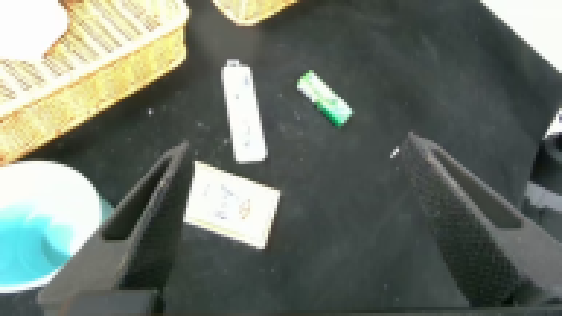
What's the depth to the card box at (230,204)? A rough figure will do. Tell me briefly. 29 centimetres.
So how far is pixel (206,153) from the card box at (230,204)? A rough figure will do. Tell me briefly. 7 centimetres or so.
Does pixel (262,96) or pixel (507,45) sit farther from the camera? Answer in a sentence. Pixel (507,45) is deeper.
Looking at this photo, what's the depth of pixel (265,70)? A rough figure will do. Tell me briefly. Approximately 38 centimetres.
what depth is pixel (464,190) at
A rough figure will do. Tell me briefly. Roughly 9 centimetres from the viewpoint.
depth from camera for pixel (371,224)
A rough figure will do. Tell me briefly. Depth: 34 centimetres.
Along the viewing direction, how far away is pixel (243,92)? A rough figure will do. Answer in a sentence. The depth is 35 centimetres.
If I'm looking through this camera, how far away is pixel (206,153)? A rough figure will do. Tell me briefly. Depth: 32 centimetres.
